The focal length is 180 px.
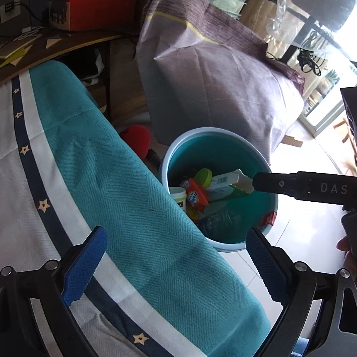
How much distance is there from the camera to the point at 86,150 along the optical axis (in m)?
0.203

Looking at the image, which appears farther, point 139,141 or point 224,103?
point 139,141

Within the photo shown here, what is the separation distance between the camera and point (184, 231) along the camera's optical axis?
192 mm

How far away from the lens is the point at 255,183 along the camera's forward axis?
164 millimetres

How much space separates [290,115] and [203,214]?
395 millimetres

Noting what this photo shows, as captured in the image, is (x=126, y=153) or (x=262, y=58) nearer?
(x=126, y=153)

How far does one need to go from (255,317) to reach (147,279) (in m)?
0.161

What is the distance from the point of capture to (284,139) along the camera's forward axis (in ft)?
2.246

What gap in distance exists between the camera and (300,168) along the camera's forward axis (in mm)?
1070

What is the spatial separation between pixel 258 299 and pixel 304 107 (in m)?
1.702

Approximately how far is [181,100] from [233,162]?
189 mm

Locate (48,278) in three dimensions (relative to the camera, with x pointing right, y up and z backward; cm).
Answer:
(-5.5, -4.3, -5.3)

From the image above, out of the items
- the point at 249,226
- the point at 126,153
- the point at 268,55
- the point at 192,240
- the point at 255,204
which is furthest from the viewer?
the point at 268,55

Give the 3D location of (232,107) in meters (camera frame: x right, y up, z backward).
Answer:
(0.119, 0.158, -0.362)

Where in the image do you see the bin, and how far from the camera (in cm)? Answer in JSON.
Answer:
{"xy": [164, 165], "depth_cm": 28.1}

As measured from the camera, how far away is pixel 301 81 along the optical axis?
0.490 m

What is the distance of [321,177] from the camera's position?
0.315 feet

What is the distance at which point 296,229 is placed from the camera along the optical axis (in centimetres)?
82.6
